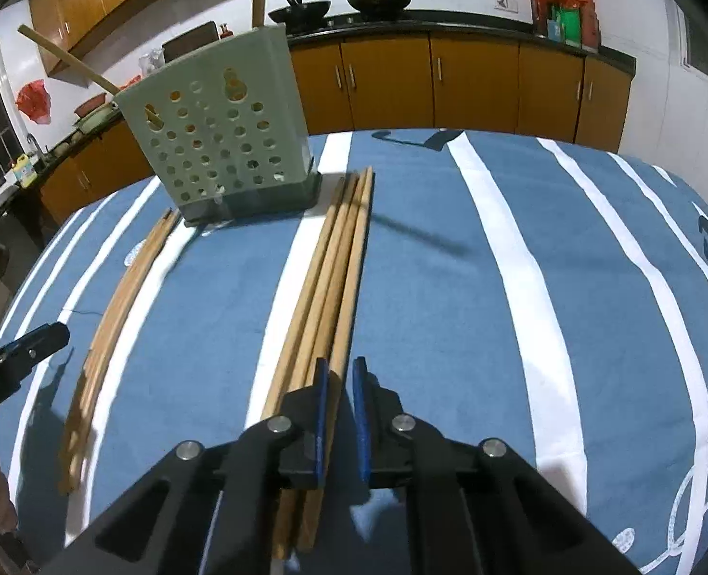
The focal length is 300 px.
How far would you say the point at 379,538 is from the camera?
3.31 inches

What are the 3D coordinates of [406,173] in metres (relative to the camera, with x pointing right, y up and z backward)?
(0.047, 0.100, -0.243)

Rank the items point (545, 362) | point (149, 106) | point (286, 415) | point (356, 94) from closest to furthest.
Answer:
point (286, 415), point (545, 362), point (149, 106), point (356, 94)

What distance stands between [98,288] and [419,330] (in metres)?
0.288

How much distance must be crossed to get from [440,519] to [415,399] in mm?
79

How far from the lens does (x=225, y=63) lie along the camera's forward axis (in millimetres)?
129

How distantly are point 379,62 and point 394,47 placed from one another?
0.335 feet

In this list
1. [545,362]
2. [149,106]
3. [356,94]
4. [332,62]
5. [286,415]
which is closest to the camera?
[286,415]

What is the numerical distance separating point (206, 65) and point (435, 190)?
0.628 feet

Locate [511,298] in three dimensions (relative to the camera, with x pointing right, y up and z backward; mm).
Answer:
(88, -6, -149)

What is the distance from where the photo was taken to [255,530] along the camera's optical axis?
0.039 m

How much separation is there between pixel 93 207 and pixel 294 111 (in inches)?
17.98

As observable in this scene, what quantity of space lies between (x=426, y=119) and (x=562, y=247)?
1.284 meters

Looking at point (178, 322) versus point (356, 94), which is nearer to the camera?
point (178, 322)

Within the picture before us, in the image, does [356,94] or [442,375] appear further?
[356,94]

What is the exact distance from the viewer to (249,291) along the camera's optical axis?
0.578ft

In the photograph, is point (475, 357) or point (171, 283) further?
point (171, 283)

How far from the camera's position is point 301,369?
13.6cm

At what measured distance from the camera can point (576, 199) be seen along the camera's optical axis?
0.204 m

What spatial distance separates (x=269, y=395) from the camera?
0.128 metres

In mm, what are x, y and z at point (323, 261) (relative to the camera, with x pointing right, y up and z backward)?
(-18, 16, -180)

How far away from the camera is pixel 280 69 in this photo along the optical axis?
0.146 meters

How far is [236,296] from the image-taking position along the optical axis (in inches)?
6.88
